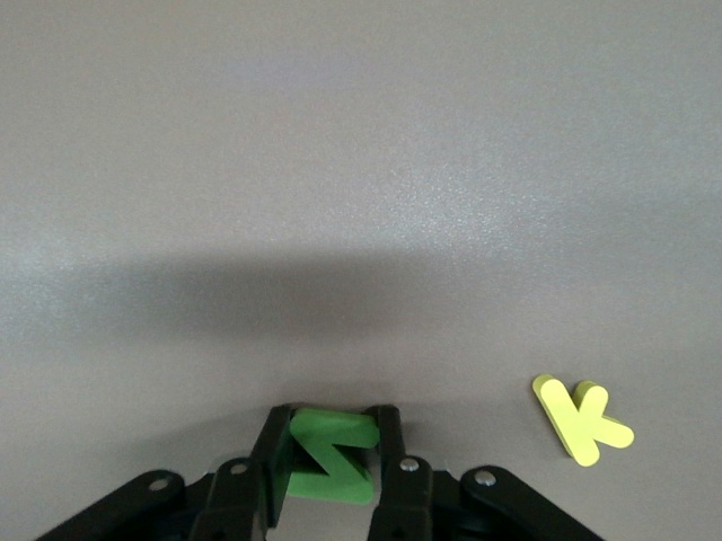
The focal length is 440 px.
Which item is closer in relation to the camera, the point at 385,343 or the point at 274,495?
the point at 274,495

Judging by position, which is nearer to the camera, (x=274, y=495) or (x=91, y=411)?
(x=274, y=495)

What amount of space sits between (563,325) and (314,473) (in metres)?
0.102

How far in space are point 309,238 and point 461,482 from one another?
0.090 m

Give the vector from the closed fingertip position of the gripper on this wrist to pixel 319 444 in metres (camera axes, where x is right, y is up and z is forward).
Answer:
(-0.004, 0.001, -0.015)

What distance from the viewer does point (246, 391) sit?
0.155 metres

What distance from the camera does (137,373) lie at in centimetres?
15.5

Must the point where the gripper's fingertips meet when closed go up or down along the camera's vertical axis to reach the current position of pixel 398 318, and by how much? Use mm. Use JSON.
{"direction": "up", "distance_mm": 43}

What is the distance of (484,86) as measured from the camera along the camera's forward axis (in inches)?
5.98

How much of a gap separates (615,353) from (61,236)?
0.201 metres

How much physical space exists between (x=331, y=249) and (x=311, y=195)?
20 millimetres

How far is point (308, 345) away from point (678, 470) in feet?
0.462

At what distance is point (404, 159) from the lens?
153 mm

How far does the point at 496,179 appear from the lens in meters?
0.153

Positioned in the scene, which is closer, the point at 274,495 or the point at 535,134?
the point at 274,495

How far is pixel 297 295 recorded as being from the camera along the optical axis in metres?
0.154

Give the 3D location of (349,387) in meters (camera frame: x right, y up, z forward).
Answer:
(-0.005, -0.041, 0.155)

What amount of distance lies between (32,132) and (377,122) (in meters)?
0.122

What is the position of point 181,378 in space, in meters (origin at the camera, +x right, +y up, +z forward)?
(-0.065, -0.038, 0.155)

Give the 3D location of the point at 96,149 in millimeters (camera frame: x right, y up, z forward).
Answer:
(-94, 43, 152)

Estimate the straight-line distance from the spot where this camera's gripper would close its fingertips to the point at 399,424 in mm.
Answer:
33

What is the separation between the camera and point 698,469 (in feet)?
0.512

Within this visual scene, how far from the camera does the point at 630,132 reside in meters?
0.152

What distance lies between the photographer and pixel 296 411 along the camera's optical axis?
0.501 ft

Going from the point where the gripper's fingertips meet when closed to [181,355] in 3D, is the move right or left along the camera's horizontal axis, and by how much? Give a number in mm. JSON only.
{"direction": "left", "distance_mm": 54}
